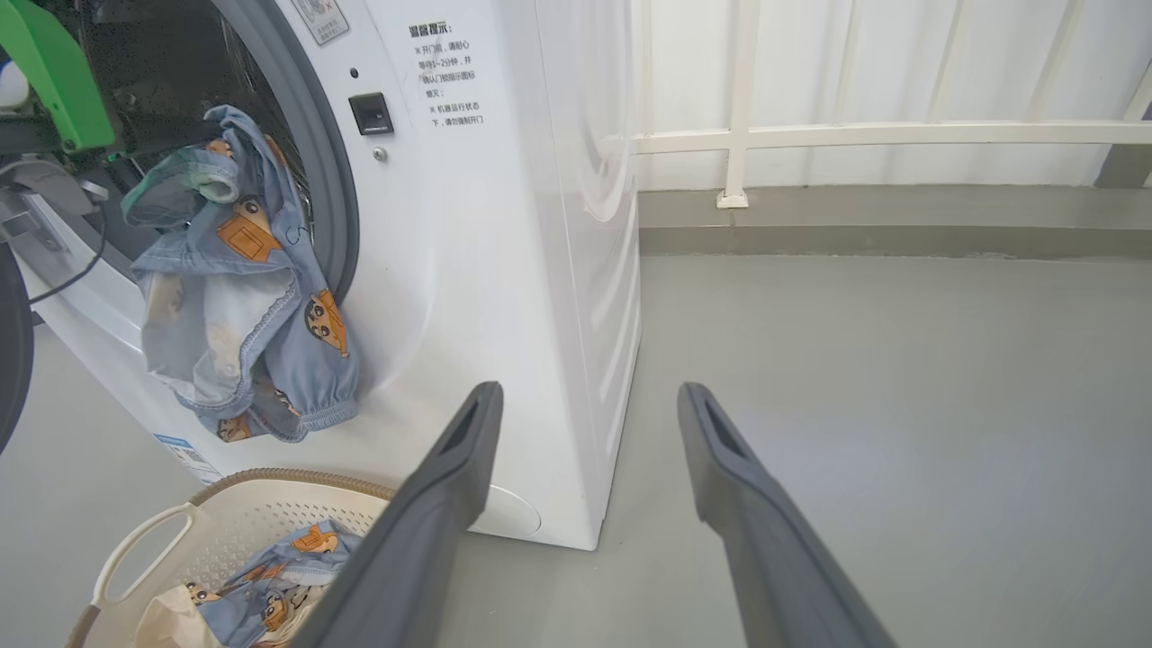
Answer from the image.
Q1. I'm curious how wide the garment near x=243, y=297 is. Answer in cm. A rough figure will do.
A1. Around 12 cm across.

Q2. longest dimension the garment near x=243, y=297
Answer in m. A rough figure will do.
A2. Best guess, 0.23 m.

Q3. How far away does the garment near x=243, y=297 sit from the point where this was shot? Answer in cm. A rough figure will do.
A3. Its depth is about 32 cm.

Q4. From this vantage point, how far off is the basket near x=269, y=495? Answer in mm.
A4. Roughly 480 mm.

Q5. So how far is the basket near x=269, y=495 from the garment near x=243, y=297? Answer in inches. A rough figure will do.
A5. Around 11 in.

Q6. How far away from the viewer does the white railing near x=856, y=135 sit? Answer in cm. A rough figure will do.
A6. Depth: 90 cm.

